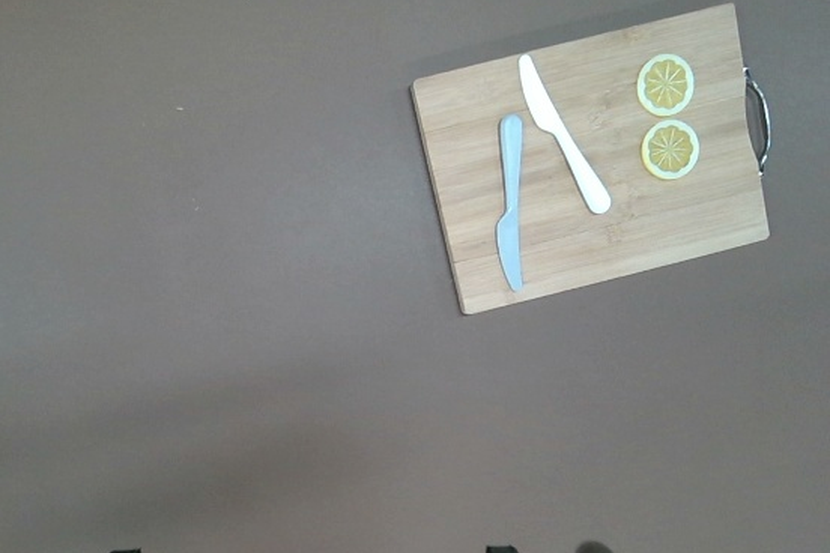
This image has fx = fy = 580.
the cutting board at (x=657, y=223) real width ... 32.9 cm
